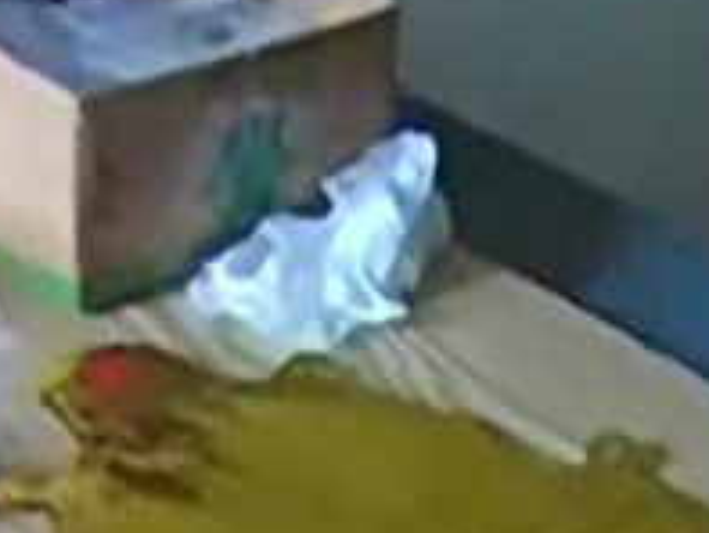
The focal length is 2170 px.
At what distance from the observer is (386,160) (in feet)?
2.273

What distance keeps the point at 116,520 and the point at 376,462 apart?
7.1cm

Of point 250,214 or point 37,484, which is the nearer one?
point 37,484

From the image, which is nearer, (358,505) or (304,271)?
(358,505)

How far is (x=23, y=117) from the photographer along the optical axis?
638mm

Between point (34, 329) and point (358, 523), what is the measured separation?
12.6 centimetres

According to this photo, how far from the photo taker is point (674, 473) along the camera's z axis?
600 millimetres

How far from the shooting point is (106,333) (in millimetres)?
642

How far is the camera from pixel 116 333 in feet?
2.117

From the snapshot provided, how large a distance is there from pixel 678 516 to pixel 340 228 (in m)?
0.147

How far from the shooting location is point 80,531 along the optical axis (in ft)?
1.841

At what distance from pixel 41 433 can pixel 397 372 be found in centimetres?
10.5

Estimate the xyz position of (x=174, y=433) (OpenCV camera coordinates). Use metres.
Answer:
(-0.048, 0.045, 0.593)

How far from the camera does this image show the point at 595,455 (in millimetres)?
591

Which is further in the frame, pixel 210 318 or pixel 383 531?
pixel 210 318

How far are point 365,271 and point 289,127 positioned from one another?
5.6 cm

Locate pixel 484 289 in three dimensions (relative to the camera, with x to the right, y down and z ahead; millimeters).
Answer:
(40, 7, 677)

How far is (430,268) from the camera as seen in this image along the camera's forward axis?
0.677 m

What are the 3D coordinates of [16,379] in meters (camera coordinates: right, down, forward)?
(-0.093, 0.032, 0.620)

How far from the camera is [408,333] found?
64.9 cm

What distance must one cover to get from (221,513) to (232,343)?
91mm
